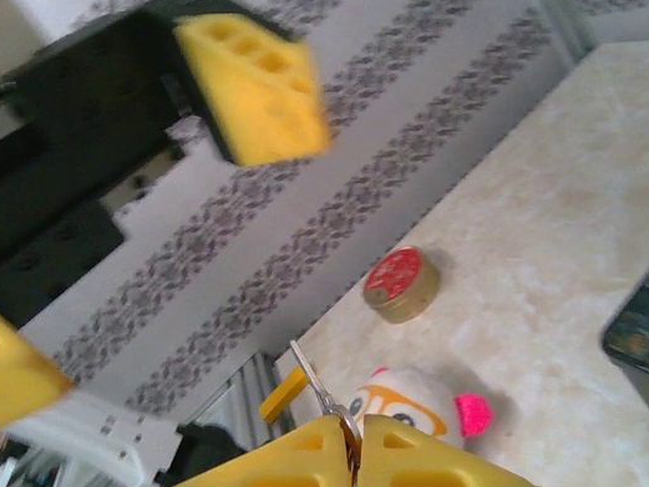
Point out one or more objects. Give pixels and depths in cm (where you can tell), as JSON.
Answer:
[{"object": "round red-lidded tin", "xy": [401, 284], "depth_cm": 60.2}, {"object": "thin silvery key", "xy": [318, 389]}, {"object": "plush toy", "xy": [426, 407], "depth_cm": 40.5}]

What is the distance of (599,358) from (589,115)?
1.241ft

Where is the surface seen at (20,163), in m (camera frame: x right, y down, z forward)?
(-0.102, -0.027, 0.168)

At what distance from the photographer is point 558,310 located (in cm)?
46.1

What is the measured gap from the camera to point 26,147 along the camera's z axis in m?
0.17

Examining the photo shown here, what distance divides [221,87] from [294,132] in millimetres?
34

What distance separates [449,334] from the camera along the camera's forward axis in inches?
21.31

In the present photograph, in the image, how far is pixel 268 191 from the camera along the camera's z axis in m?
0.75

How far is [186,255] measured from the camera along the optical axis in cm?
74.7

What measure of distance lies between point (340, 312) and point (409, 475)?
2.192 ft

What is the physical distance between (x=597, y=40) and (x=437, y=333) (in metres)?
0.56

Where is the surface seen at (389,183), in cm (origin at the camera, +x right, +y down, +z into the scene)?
(10.5, -9.7, 79.5)

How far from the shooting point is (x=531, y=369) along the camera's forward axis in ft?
1.44

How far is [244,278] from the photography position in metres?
0.78

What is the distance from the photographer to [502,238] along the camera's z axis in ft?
1.94

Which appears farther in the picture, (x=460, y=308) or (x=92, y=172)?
(x=460, y=308)

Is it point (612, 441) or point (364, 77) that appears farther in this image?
point (364, 77)

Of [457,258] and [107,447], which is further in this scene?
[457,258]
